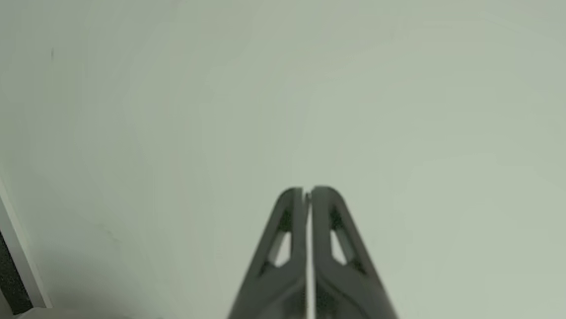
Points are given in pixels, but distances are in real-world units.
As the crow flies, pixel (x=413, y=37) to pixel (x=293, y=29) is 14.6 cm.
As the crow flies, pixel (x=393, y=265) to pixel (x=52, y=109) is 55.3 cm.
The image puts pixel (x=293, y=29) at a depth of 57.9 cm.
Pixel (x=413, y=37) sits 57.9 cm from the camera.
